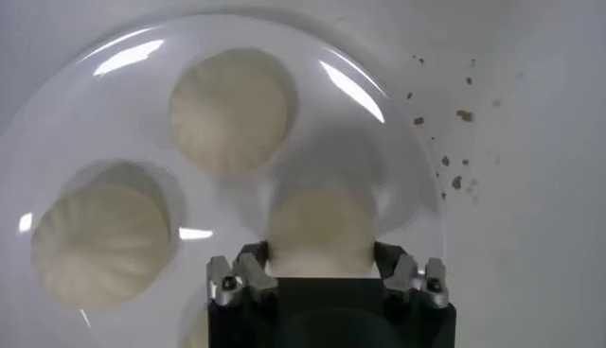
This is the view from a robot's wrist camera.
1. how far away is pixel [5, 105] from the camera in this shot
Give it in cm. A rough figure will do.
about 22 centimeters
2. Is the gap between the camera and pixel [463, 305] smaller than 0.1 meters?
no
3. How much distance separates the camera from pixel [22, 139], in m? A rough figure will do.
about 0.20 meters
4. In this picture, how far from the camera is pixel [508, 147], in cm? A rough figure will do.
about 26 centimeters
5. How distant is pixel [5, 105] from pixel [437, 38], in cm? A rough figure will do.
about 33 centimeters
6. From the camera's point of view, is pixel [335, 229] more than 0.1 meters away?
yes
